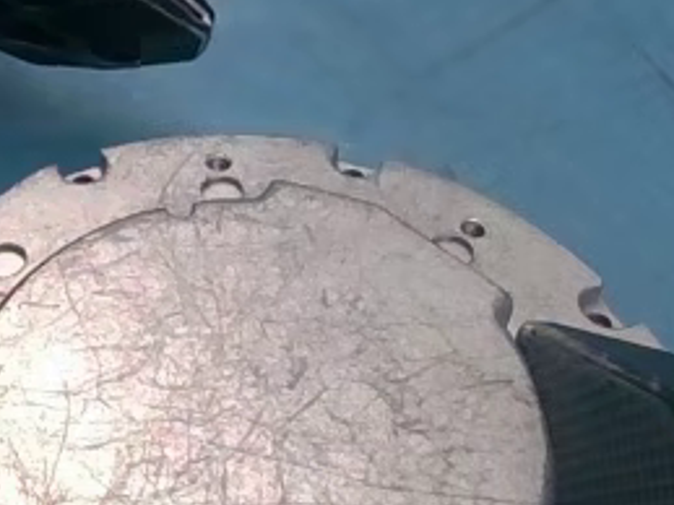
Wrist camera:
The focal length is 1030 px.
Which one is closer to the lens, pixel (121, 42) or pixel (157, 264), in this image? pixel (157, 264)
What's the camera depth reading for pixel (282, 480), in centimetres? 9.2
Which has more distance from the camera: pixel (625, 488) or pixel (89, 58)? pixel (89, 58)
